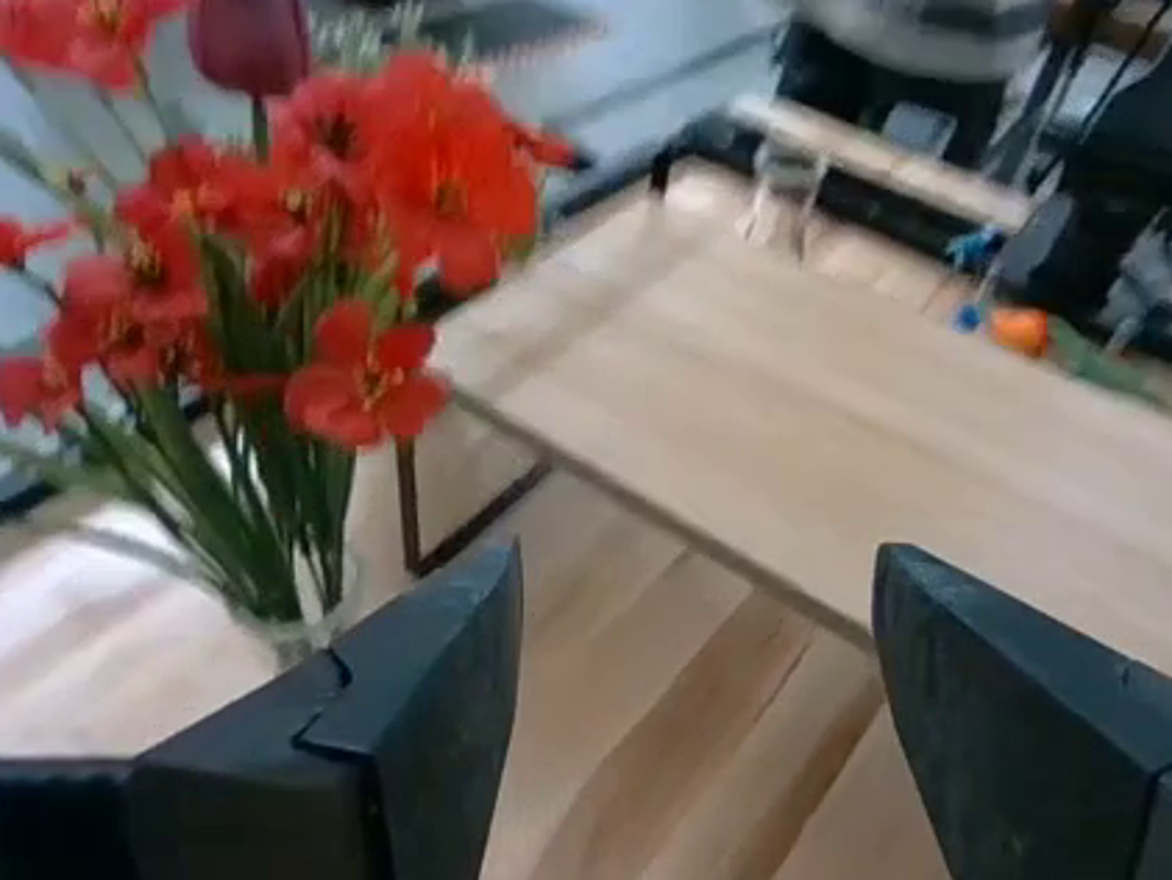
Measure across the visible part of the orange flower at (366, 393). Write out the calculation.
Actual size ≈ 2.8 cm
Edges: (346, 448), (391, 328)
Size in pixels = sqrt((391 - 346)^2 + (448 - 328)^2) = 128 px
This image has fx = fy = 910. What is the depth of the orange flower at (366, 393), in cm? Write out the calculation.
Distance from the camera = focal length * actual size / size in pixels = 910 * 2.8 / 128 = 19.9 cm
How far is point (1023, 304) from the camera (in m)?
0.74
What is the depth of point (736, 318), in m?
0.42
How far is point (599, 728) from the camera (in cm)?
42.2
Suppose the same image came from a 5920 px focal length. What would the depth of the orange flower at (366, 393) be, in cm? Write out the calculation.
Distance from the camera = focal length * actual size / size in pixels = 5920 * 2.8 / 128 = 129.5 cm
